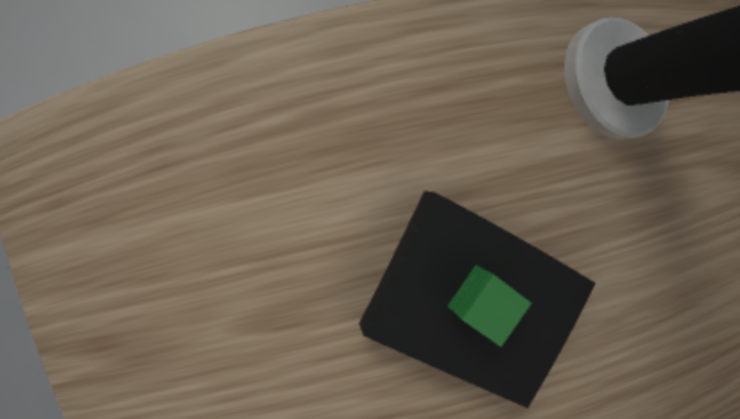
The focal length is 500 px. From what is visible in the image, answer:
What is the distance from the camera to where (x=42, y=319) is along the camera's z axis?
1.016ft

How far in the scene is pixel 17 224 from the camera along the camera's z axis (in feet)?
0.99

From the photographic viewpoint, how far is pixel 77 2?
2.806 feet

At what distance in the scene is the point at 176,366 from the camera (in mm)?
325

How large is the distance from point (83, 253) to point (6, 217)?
7.1 centimetres

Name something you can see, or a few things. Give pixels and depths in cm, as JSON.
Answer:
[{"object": "box", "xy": [439, 276], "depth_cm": 31.5}, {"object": "block", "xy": [490, 305], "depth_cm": 28.7}]

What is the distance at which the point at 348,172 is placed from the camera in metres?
0.33

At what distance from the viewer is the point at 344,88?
1.079ft

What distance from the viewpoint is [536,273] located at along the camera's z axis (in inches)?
12.73

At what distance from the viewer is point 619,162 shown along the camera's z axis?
0.36m

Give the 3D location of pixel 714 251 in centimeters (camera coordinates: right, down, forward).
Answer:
(30.8, 2.6, 37.8)

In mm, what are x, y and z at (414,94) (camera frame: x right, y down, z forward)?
(31, -78, 335)

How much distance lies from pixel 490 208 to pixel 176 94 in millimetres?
227
